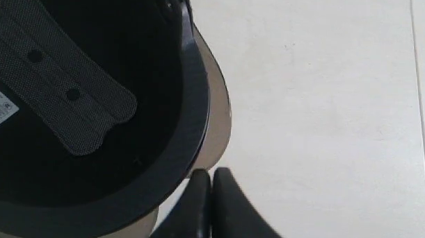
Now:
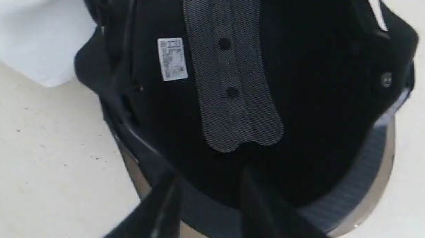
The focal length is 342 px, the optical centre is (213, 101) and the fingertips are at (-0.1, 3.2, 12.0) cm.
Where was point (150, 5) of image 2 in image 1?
out of view
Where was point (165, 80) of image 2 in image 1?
out of view
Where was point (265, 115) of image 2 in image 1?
[114, 95]
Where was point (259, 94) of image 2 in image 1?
[97, 78]
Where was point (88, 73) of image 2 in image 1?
out of view
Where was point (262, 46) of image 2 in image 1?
[72, 36]
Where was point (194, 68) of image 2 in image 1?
[19, 96]
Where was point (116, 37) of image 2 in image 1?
out of view
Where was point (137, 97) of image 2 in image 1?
out of view
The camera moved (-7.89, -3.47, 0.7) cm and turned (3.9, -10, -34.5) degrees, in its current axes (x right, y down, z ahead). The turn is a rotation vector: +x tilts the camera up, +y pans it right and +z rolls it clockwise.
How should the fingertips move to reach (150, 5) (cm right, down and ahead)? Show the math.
In image 1: out of view, so can't triangulate
Estimated depth ≈ 29.7 cm
Right of the camera = (x − centre x) × depth ÷ focal length = (150 − 213) × 29.7 ÷ 342 = -5.5 cm
Down from the camera = (y − centre y) × depth ÷ focal length = (5 − 101) × 29.7 ÷ 342 = -8.3 cm
From the fingertips = (right, down, depth) − fingertips = (-5.5, -8.3, 29.7) − (-0.1, 3.2, 12.0) = (-5.4, -11.5, 17.7) cm
Between the fingers? no
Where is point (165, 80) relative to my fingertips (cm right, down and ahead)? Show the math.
In image 1: out of view, so can't triangulate
Estimated depth ≈ 33.1 cm
Right of the camera = (x − centre x) × depth ÷ focal length = (165 − 213) × 33.1 ÷ 342 = -4.6 cm
Down from the camera = (y − centre y) × depth ÷ focal length = (80 − 101) × 33.1 ÷ 342 = -2.0 cm
From the fingertips = (right, down, depth) − fingertips = (-4.6, -2.0, 33.1) − (-0.1, 3.2, 12.0) = (-4.5, -5.2, 21.1) cm
Between the fingers? no
